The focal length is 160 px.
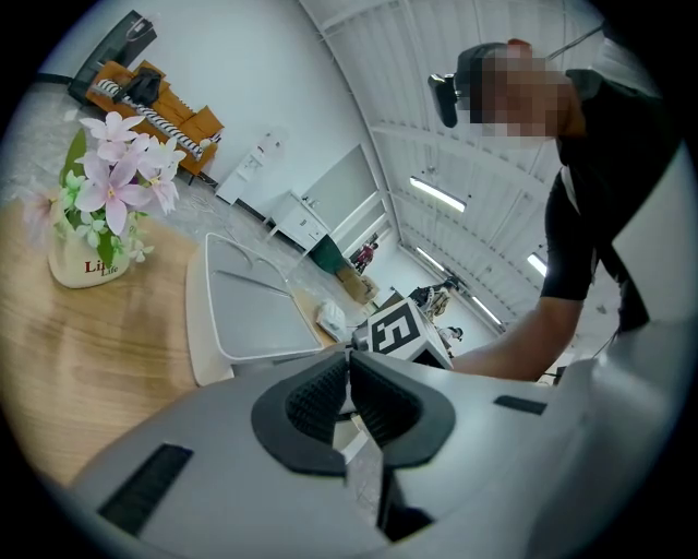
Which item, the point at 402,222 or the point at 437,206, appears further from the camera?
the point at 402,222

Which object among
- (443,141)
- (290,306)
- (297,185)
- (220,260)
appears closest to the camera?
(220,260)

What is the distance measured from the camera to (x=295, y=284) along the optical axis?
1.951m

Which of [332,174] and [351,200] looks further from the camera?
[351,200]

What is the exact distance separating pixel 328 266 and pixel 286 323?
12.346 ft

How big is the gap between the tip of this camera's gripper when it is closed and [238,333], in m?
0.168

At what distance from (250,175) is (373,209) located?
3488 mm

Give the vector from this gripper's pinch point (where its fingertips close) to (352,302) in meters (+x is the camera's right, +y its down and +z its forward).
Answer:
(0.117, 0.609, 3.710)

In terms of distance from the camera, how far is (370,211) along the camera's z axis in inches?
181.91

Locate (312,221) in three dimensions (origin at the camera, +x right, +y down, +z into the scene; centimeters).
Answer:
(-65.6, -100.8, 297.0)

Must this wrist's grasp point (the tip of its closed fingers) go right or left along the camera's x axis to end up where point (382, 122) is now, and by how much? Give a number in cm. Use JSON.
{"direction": "right", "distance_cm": 65.1}

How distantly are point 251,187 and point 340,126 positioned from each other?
76.89 inches

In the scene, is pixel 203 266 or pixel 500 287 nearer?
pixel 203 266

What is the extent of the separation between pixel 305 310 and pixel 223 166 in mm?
2717

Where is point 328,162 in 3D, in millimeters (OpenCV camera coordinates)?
(-361, -2190, 2827)

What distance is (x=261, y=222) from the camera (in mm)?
2689

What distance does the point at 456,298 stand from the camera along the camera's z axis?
4764 mm

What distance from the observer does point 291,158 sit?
238.3 cm

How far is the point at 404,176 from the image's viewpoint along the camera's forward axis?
3.452 m

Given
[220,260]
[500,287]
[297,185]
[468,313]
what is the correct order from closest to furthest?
1. [220,260]
2. [297,185]
3. [500,287]
4. [468,313]

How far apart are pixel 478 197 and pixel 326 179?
287.4 cm

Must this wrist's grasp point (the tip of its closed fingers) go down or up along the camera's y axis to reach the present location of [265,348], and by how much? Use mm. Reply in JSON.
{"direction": "down", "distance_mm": 49}

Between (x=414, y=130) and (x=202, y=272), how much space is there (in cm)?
323.8

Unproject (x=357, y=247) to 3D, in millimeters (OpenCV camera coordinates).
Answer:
(321, -910, 5377)

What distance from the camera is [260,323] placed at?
230 millimetres

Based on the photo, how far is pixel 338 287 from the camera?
12.670 ft

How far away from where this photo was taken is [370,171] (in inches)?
143.81
